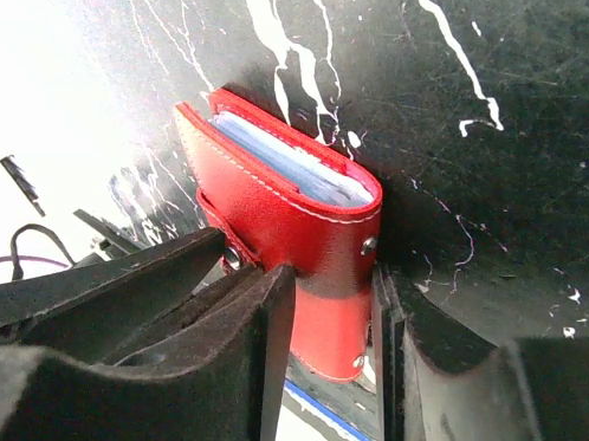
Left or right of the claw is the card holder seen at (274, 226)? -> Left, that's it.
